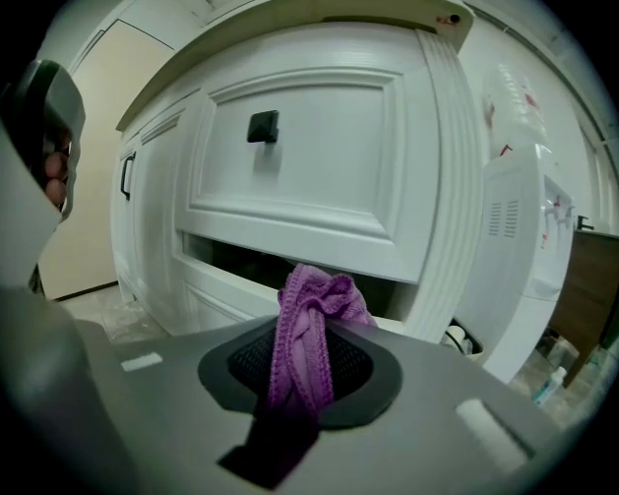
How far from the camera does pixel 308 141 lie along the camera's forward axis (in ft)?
0.379

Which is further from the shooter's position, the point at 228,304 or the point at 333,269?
the point at 228,304

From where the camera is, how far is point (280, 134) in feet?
0.392

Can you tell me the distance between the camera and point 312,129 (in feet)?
0.370

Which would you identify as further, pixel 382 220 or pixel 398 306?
pixel 398 306

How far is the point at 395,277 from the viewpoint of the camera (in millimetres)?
111

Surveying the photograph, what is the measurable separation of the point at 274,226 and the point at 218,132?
0.463 feet

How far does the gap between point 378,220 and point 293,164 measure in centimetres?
8.8

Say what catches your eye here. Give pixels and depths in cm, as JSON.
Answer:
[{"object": "bunched purple cloth", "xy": [306, 334], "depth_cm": 8.6}]

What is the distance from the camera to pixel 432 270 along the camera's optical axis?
0.103 metres

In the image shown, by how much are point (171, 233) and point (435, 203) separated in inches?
11.99

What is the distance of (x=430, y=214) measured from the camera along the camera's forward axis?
9.8 centimetres

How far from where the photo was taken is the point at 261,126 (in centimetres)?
10.6

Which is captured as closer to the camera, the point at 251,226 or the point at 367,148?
the point at 367,148

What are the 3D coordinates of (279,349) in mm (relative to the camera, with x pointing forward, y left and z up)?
(79, 18, -62)

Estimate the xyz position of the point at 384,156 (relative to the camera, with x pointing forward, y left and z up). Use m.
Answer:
(0.102, -0.061, 0.073)

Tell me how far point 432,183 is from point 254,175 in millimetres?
159

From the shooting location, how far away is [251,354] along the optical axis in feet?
0.214
